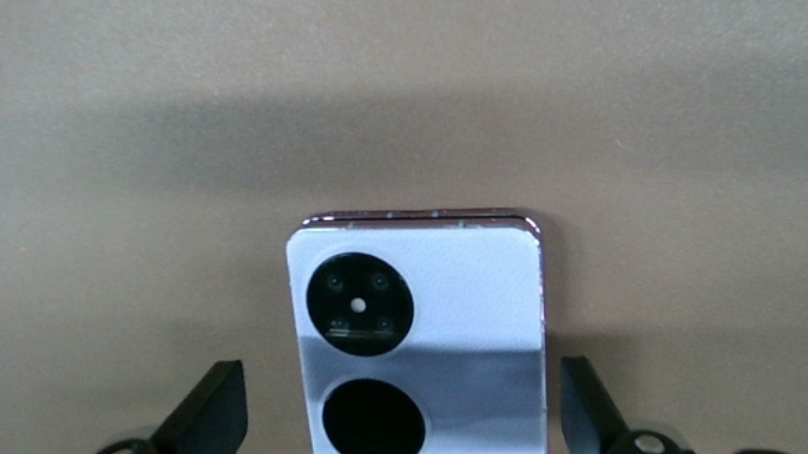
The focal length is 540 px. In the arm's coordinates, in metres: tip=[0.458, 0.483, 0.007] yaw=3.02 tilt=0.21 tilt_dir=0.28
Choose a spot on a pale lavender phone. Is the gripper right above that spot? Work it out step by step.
Pale lavender phone: pixel (450, 312)
Where the gripper would land: (403, 368)
Offset right in the image ≈ 0.016 m
Offset up in the image ≈ 0.024 m
Image right, in the arm's axes = (cos(yaw), sin(yaw)) = (cos(3.02), sin(3.02)) = (-0.993, 0.121)
Image up, in the arm's axes = (-sin(yaw), cos(yaw)) = (-0.121, -0.993)
Move = offset right × image right + offset up × image up = 0.016 × (-0.993, 0.121) + 0.024 × (-0.121, -0.993) = (-0.019, -0.022) m
New position = tip + move = (0.458, 0.483) + (-0.019, -0.022) = (0.439, 0.461) m
Length of the move = √((-0.019)² + (-0.022)²) = 0.029 m
Lined up (within 0.02 m)? 0.029 ≥ 0.02, so no
